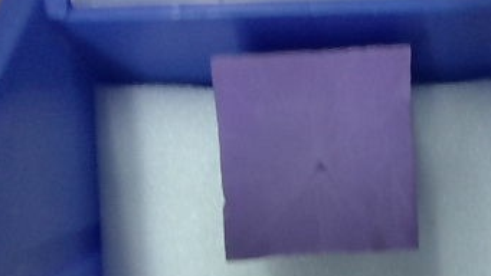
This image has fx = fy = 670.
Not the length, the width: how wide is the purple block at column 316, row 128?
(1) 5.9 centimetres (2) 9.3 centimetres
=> 1
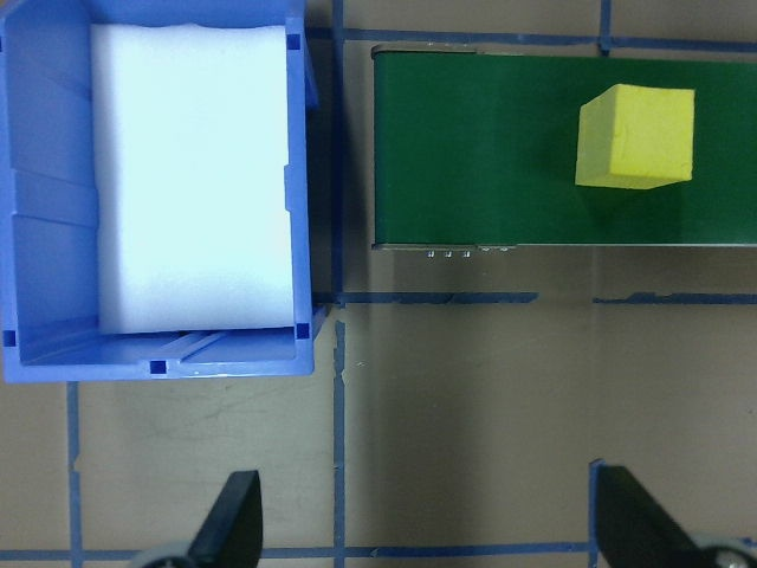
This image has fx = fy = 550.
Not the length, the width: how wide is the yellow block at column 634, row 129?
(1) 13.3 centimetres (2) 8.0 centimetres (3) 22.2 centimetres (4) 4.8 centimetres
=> 2
